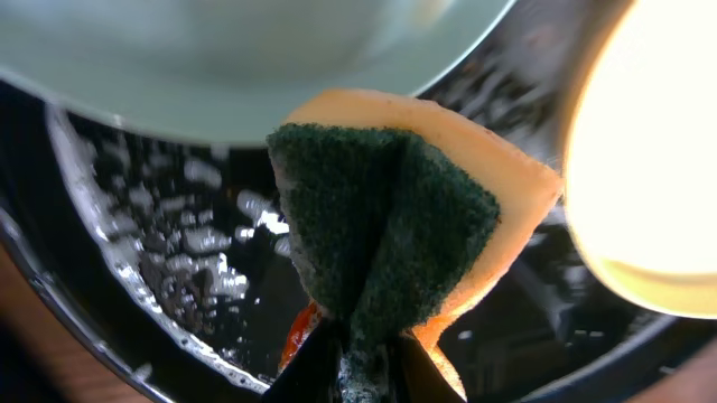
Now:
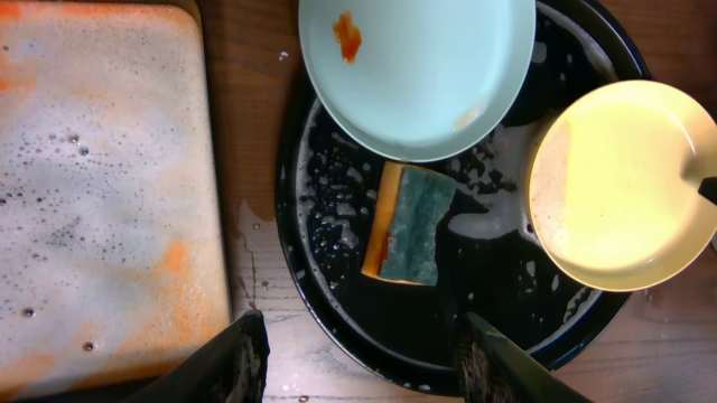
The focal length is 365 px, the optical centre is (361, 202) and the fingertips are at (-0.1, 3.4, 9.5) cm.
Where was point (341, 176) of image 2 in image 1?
[174, 180]
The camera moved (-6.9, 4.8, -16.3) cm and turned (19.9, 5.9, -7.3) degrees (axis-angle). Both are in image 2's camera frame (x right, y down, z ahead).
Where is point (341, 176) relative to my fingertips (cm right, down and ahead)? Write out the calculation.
In image 1: (174, 180)
Lens distortion: small
Corrected for the turn = (174, 180) rotated by (-19.9, -5.9, 7.3) degrees = (113, 283)
Disparity in x = 113 - 341 = -228 px
Pixels from centre = 113 - 361 = -248 px
Depth = (focal length · move right - pixels from centre · move ahead) / disparity = (365 · (-6.9) - (-248) · (-16.3)) / (-228) = (-2518.5 - 4042.4) / (-228) = -6560.9 / (-228) = 28.8 cm
Right of the camera = (x - centre x) · depth / focal length = (341 - 361) · 28.8 / 365 = -1.6 cm
Down from the camera = (y - centre y) · depth / focal length = (176 - 202) · 28.8 / 365 = -2.1 cm
From the fingertips = (right, down, depth) - fingertips = (-1.6, -2.1, 28.8) - (-0.1, 3.4, 9.5) = (-1.5, -5.5, 19.3) cm
Between the fingers? no
